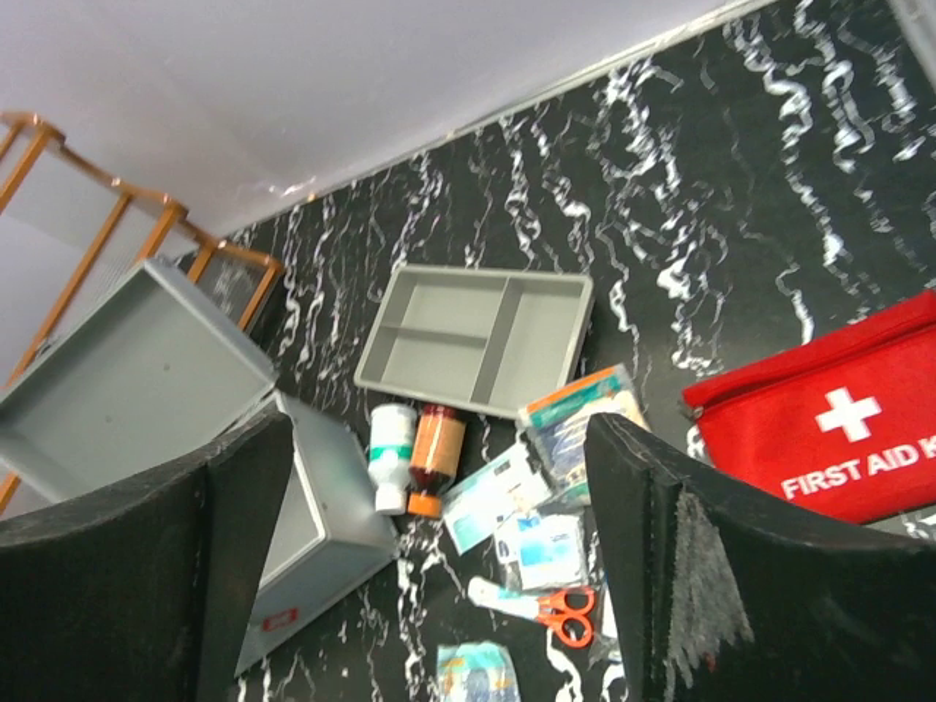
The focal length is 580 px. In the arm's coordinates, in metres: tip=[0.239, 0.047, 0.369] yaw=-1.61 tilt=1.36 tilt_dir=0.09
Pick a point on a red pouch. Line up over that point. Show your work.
Red pouch: at (827, 423)
Where the gripper would land: (680, 554)
Offset right in the picture ≈ 0.116 m
Offset up in the picture ≈ 0.079 m
Picture right, in the arm's axes = (cos(yaw), sin(yaw)) = (cos(-1.61), sin(-1.61)) = (-0.039, -0.999)
Picture up, in the arm's axes = (-sin(yaw), cos(yaw)) = (0.999, -0.039)
Move = offset right × picture right + offset up × picture up = 0.116 × (-0.039, -0.999) + 0.079 × (0.999, -0.039) = (0.074, -0.119) m
Target = tip + move = (0.239, 0.047) + (0.074, -0.119) = (0.313, -0.072) m
Distance to move = √(0.074² + (-0.119)²) = 0.140 m
Lined up before moving (within 0.02 m)? 0.140 ≥ 0.02, so no
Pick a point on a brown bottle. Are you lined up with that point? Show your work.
Brown bottle: at (440, 435)
Where the gripper would land: (680, 554)
Offset right in the picture ≈ -0.186 m
Offset up in the picture ≈ 0.112 m
Picture right, in the arm's axes = (cos(yaw), sin(yaw)) = (cos(-1.61), sin(-1.61)) = (-0.039, -0.999)
Picture up, in the arm's axes = (-sin(yaw), cos(yaw)) = (0.999, -0.039)
Move = offset right × picture right + offset up × picture up = -0.186 × (-0.039, -0.999) + 0.112 × (0.999, -0.039) = (0.119, 0.181) m
Target = tip + move = (0.239, 0.047) + (0.119, 0.181) = (0.358, 0.228) m
Distance to move = √(0.119² + 0.181²) = 0.217 m
Lined up (within 0.02 m)? 0.217 ≥ 0.02, so no
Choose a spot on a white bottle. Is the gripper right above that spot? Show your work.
White bottle: at (391, 420)
Where the gripper would land: (680, 554)
Offset right in the picture ≈ -0.246 m
Offset up in the picture ≈ 0.137 m
Picture right, in the arm's axes = (cos(yaw), sin(yaw)) = (cos(-1.61), sin(-1.61)) = (-0.039, -0.999)
Picture up, in the arm's axes = (-sin(yaw), cos(yaw)) = (0.999, -0.039)
Move = offset right × picture right + offset up × picture up = -0.246 × (-0.039, -0.999) + 0.137 × (0.999, -0.039) = (0.146, 0.240) m
Target = tip + move = (0.239, 0.047) + (0.146, 0.240) = (0.385, 0.287) m
Distance to move = √(0.146² + 0.240²) = 0.281 m
Lined up (within 0.02 m)? 0.281 ≥ 0.02, so no
